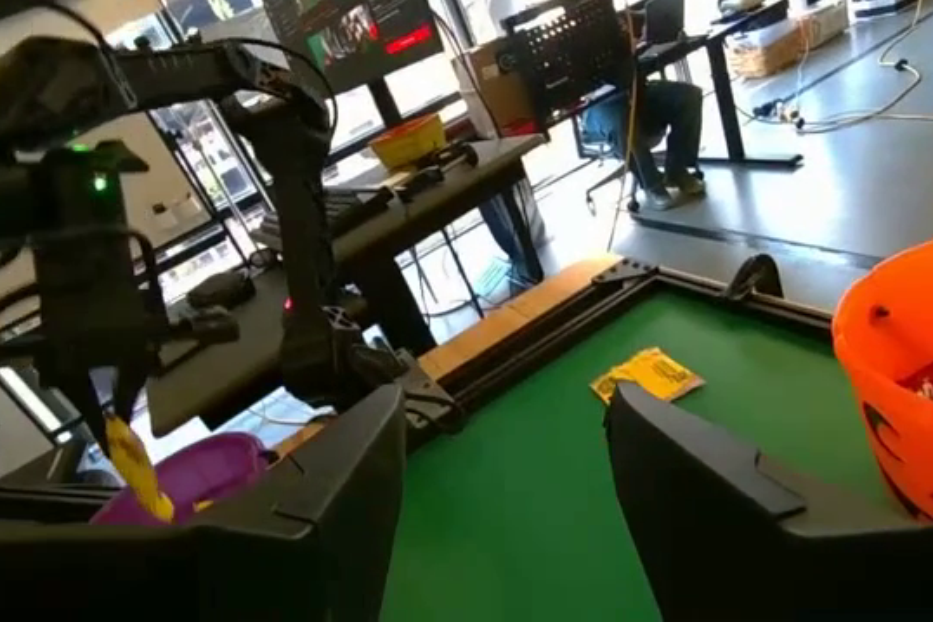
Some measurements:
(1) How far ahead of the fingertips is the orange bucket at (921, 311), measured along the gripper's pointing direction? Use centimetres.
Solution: 21.8
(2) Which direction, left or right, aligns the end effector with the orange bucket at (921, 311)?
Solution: right
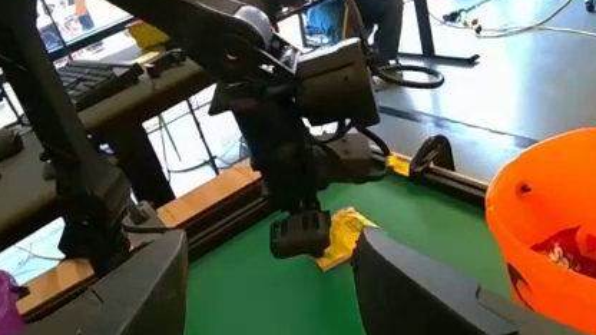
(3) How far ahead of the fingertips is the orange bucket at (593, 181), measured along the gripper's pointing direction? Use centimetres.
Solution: 22.1
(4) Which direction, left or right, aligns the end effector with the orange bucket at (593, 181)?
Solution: right
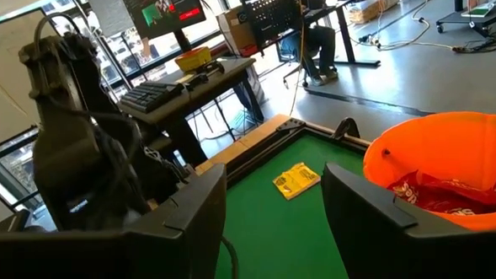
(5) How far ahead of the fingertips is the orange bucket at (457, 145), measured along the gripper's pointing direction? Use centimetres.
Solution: 23.0
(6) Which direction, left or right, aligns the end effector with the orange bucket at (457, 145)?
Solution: right
